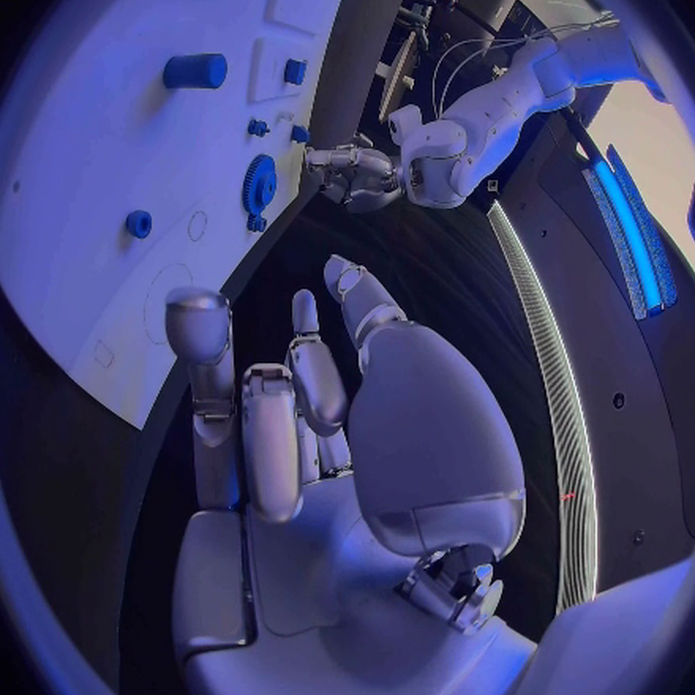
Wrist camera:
Q1. distance from camera to the spot at (176,283)? Measure in m.
A1. 0.153

Q2. How far from the camera would you say the spot at (490,283) is? Measure in m.
A2. 1.368

Q3. For this image, determine the depth of the spot at (487,375). Measure in m.
A3. 0.912

Q4. For my depth test, please say which of the spot at (514,376) and the spot at (231,198) is the farther object.
A4. spot at (514,376)

